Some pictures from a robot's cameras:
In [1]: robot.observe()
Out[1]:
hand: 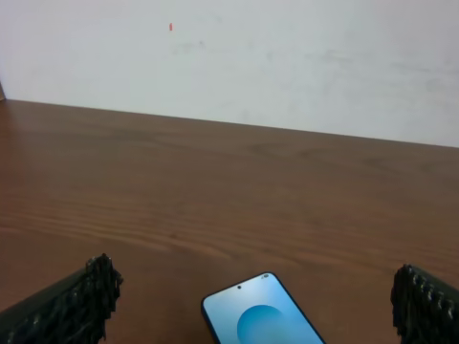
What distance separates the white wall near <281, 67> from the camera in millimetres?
553 mm
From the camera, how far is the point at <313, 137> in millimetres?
584 mm
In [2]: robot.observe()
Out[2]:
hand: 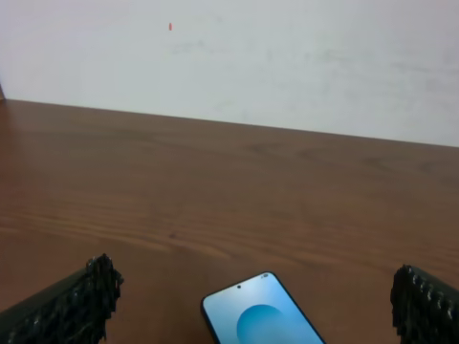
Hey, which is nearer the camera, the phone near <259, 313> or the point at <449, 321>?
the point at <449, 321>
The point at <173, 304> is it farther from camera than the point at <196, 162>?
nope
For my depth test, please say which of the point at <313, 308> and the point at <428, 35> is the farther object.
the point at <428, 35>
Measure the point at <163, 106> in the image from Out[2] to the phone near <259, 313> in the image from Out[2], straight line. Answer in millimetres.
468 mm
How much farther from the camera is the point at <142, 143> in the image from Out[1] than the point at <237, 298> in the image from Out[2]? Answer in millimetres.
259 mm
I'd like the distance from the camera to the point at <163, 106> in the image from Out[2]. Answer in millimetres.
624 mm
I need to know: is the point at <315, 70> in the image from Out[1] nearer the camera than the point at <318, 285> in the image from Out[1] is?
nope
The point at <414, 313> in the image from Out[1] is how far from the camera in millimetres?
84 mm
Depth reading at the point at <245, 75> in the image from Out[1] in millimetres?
569 mm
